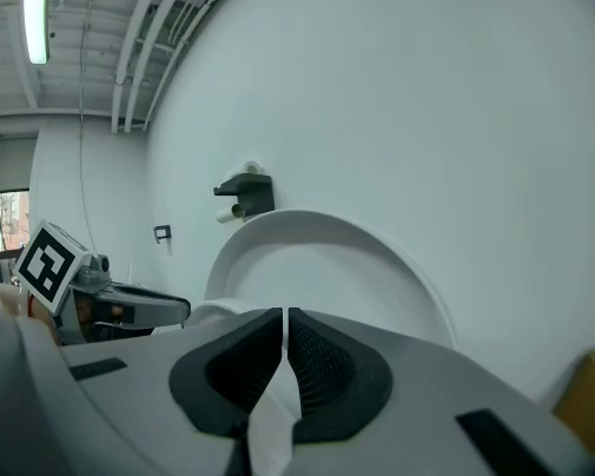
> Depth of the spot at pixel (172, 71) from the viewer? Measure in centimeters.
99.2cm
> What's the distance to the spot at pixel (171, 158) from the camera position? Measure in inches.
40.3in
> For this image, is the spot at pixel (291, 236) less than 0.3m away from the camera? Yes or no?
yes
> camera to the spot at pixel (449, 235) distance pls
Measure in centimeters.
24.7cm
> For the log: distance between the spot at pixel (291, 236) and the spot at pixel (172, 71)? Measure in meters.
2.030m
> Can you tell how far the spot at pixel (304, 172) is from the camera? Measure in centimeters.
40.0cm
